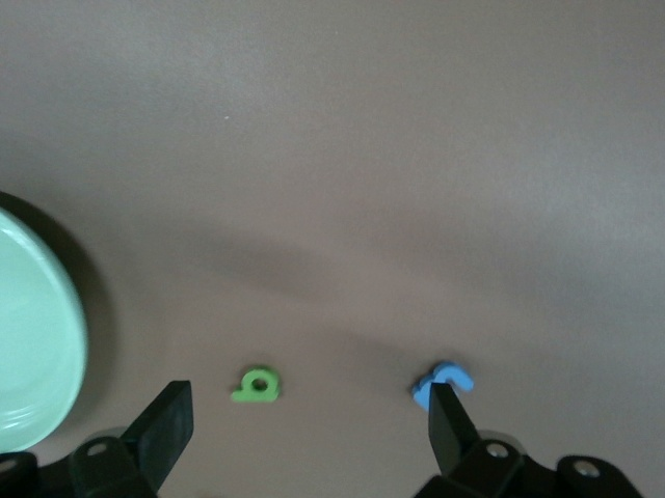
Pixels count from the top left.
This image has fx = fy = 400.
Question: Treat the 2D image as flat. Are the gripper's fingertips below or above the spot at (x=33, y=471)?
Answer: Above.

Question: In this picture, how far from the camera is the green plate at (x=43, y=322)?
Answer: Around 0.28m.

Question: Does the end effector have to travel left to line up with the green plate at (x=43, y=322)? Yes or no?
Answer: Yes.

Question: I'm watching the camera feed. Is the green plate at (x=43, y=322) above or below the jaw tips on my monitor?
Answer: Above.

